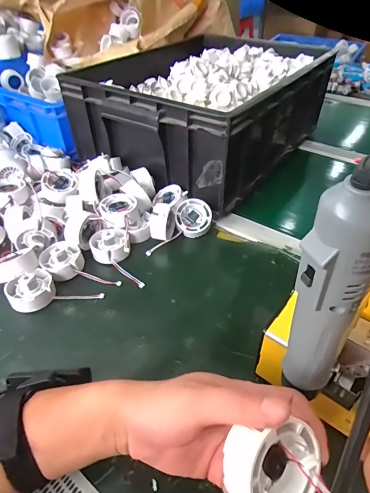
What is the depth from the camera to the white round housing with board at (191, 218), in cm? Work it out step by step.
Edges: (193, 198), (193, 238)
Actual size parallel to the image plane ≈ 6.1 cm
Size in the image = 238 - 198 = 40 px
Focal length ≈ 330 px
Distance = focal length · actual size / size in the image = 330 · 6.1 / 40 = 50.3 cm
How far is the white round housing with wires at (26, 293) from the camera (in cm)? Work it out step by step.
Edges: (9, 303), (52, 279)
Actual size parallel to the image plane ≈ 6.2 cm
Size in the image = √((52 - 9)² + (303 - 279)²) = 49 px
Distance = focal length · actual size / size in the image = 330 · 6.2 / 49 = 41.8 cm
